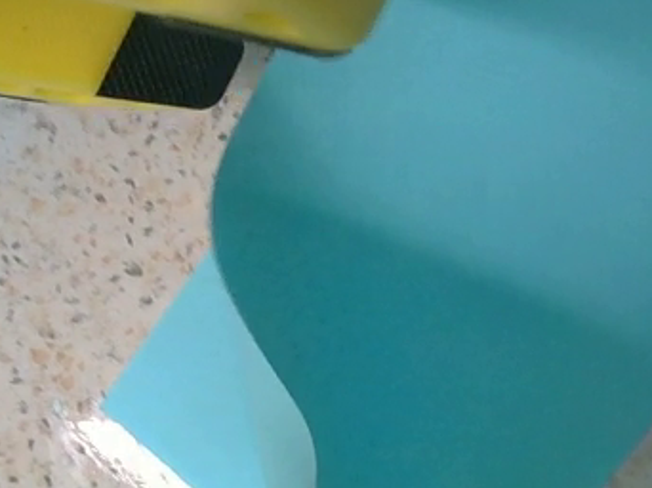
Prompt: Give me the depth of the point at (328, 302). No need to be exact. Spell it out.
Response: one hundred sixty millimetres

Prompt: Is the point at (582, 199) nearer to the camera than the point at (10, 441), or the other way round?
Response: the point at (582, 199)

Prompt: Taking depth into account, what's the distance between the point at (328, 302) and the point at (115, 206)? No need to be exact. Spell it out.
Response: fifty-nine millimetres

